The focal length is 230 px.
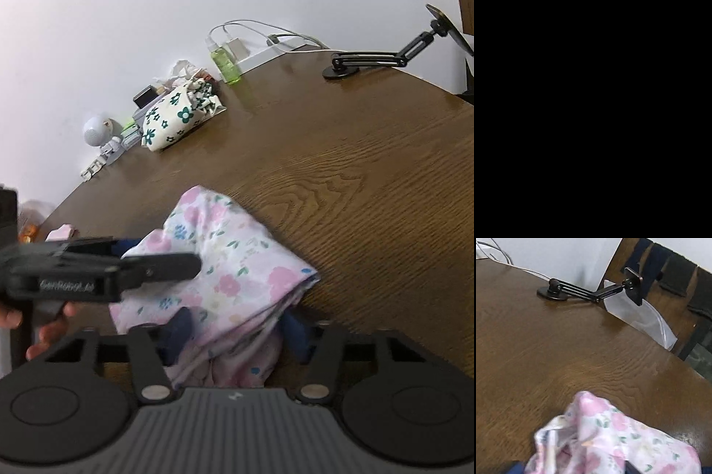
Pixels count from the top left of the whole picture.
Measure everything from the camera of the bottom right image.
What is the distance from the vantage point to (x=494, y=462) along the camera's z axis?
0.146m

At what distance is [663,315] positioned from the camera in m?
0.798

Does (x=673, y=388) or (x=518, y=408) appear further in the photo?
(x=673, y=388)

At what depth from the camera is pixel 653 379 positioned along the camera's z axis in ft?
1.050

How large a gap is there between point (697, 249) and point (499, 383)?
1.082 metres

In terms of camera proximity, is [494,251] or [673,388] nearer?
[673,388]

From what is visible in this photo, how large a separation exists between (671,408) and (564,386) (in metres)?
0.139

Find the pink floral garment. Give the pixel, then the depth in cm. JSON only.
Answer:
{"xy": [603, 455], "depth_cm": 12.4}

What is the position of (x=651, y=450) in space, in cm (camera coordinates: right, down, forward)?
(4.3, 6.7, 15.7)

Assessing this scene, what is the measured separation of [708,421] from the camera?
296 mm

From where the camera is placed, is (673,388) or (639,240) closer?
(673,388)

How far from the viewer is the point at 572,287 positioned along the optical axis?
0.451m

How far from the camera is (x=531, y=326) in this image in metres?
0.314

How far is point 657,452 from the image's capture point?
6.22 inches

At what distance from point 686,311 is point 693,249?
1.424 feet

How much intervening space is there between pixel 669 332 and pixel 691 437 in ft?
1.524

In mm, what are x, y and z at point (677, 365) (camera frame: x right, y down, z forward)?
(145, 11, 393)

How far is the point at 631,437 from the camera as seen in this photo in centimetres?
15.8
